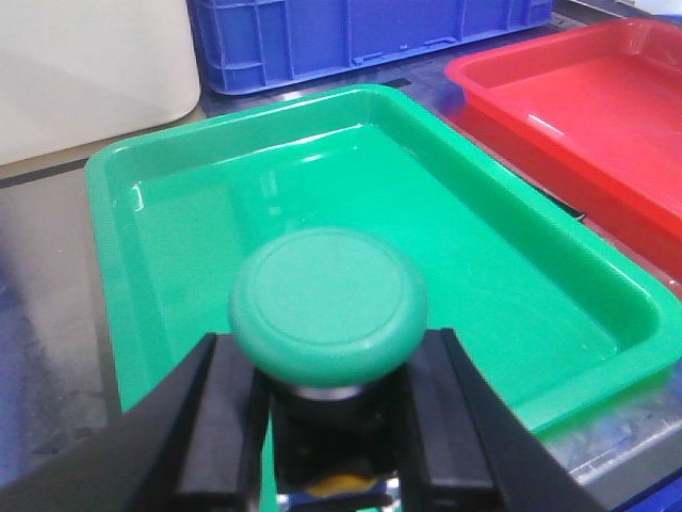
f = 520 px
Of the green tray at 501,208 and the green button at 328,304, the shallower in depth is the green button.
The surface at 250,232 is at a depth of 0.363 m.
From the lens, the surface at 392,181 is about 0.399 m away.
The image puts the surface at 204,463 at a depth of 0.079 m.
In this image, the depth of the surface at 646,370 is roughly 0.231 m.
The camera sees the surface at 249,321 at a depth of 0.088 m.
